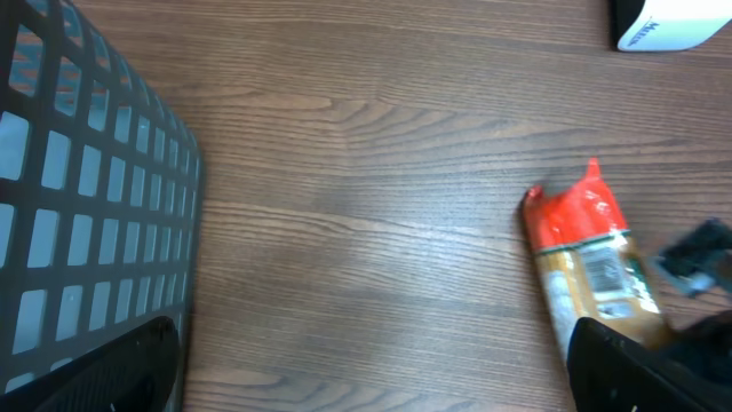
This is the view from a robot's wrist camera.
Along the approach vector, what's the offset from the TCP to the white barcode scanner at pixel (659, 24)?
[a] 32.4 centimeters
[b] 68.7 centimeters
[a] 32.4 centimeters
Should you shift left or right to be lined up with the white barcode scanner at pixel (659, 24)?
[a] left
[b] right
[b] right
